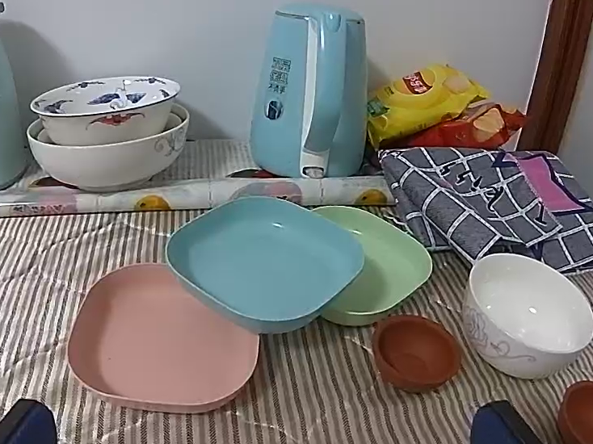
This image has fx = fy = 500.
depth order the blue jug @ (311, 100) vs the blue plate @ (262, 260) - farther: the blue jug
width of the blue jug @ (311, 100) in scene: 13 cm
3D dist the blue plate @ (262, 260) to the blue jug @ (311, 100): 21 cm
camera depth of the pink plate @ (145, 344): 38 cm
